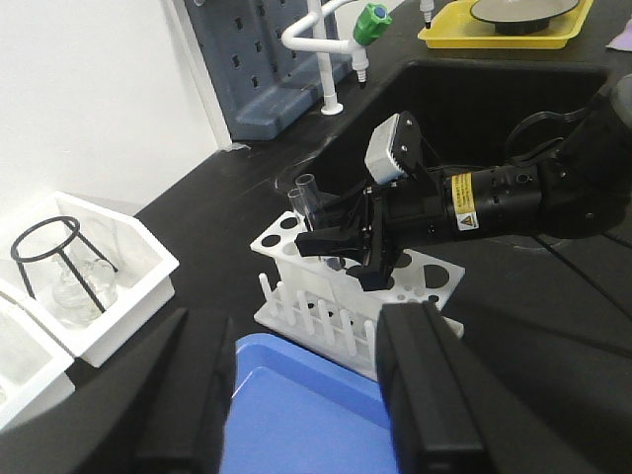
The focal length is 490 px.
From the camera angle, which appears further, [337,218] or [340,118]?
[340,118]

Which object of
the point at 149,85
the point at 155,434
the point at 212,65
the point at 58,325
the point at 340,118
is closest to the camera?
the point at 155,434

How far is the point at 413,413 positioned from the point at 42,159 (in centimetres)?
72.8

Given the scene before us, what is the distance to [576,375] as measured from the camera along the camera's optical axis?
1.496ft

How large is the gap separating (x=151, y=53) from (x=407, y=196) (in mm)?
571

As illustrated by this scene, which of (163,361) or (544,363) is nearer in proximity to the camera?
(163,361)

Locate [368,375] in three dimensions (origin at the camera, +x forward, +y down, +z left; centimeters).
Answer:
(49.4, 16.2, -6.4)

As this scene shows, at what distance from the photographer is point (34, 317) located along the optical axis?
51.9cm

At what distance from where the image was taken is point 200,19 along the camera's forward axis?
0.820m

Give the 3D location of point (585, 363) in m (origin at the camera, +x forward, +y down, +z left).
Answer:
(0.464, 0.140, -0.266)

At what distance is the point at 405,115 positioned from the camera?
388mm

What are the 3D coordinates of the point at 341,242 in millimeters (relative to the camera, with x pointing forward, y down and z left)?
(420, 22, -31)

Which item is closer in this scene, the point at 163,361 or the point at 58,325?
the point at 163,361

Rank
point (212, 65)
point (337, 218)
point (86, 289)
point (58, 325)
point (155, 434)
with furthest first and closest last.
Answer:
point (212, 65), point (86, 289), point (58, 325), point (337, 218), point (155, 434)

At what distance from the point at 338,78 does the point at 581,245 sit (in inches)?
24.80

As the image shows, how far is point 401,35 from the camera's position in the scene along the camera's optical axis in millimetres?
1239

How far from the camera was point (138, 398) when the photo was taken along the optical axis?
0.085 meters

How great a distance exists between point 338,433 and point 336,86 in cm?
78.6

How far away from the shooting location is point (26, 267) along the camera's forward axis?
1.998ft

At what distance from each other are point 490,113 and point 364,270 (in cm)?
80.5

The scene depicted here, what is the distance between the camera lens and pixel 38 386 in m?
0.496

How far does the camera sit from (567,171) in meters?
0.361

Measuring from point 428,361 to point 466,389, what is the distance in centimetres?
1.1
